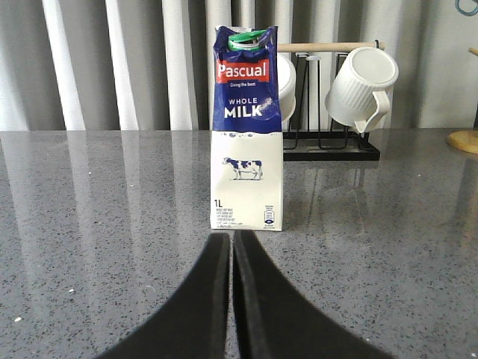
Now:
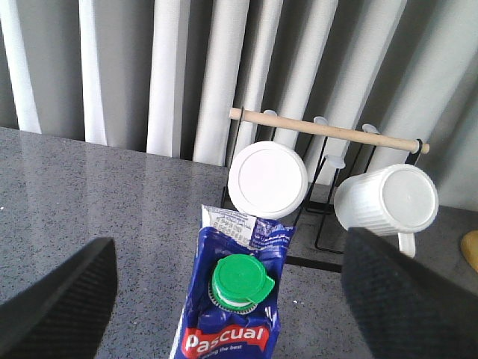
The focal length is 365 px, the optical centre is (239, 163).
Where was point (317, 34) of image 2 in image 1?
out of view
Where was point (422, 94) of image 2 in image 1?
[375, 23]
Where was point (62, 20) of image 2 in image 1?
[96, 33]
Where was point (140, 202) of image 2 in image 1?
[172, 148]
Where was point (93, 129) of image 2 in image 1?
[126, 117]
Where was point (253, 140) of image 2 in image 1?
hidden
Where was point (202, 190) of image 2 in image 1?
hidden
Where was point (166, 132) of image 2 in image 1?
[184, 107]
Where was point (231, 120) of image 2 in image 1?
hidden
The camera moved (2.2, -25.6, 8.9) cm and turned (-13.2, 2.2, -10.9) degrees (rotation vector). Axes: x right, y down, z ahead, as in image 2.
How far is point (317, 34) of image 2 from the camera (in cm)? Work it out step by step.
Same point in image 1: out of view, so can't triangulate
Depth by eye ≈ 47.9 cm
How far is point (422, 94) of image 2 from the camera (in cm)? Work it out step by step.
Same point in image 1: (375, 23)
Lens distortion: small
Without the rotation = (375, 23) rotated by (13.2, -2.2, 10.9) degrees = (409, -49)
Shift in y = -49 - 94 = -143 px
Pixels from centre = -49 - 163 = -212 px
Depth = (focal length · move down - pixels from centre · move ahead) / shift = (365 · (-25.6) - (-212) · 8.9) / (-143) = (-9344 - (-1886.8)) / (-143) = -7457.2 / (-143) = 52.1 cm
